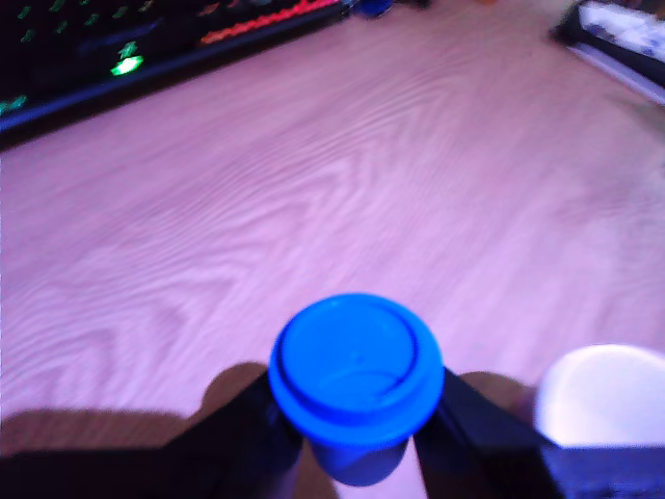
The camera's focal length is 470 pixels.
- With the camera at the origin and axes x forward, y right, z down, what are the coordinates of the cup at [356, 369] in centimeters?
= (8.3, 0.4, 2.1)
